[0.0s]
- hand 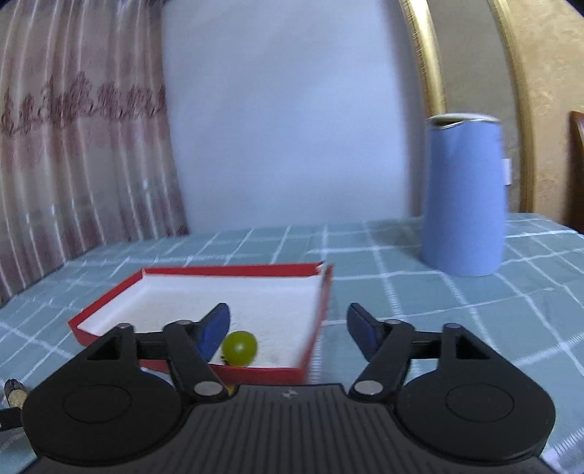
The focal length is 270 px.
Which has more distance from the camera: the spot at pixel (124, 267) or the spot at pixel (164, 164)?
The spot at pixel (164, 164)
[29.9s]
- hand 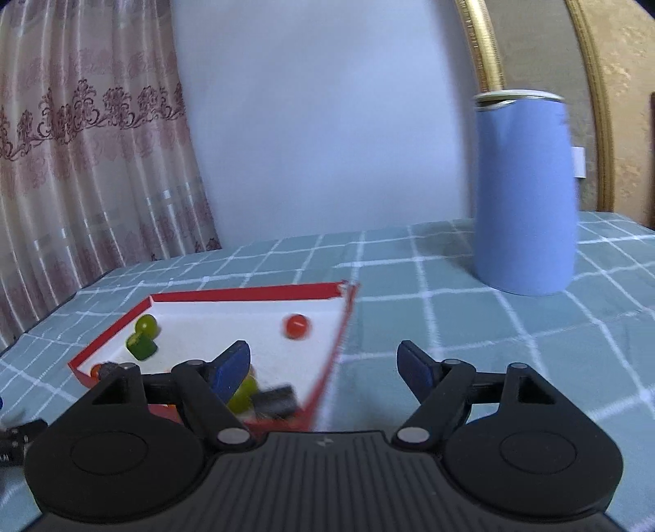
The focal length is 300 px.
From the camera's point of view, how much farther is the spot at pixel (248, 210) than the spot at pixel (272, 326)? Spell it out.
Thirty-seven inches
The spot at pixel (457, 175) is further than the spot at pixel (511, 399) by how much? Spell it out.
Thirty-two inches
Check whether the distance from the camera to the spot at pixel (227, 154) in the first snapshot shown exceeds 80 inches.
No
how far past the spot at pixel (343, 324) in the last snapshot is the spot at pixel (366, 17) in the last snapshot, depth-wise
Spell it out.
Seventeen inches
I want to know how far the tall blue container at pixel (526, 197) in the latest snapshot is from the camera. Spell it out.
Ten inches
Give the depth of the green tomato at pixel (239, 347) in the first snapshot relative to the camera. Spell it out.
Nine inches
